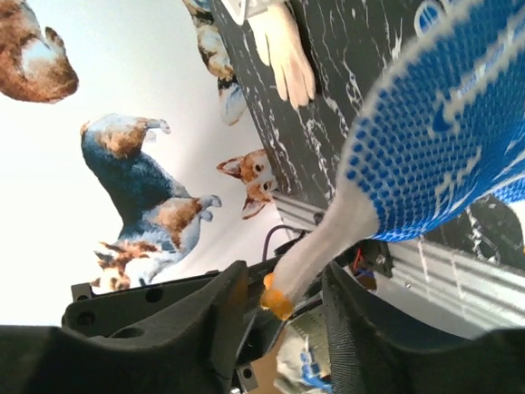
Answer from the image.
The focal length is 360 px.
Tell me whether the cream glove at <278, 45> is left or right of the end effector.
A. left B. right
A

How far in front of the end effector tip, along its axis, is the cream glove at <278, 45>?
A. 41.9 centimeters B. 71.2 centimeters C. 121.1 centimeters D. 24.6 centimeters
A

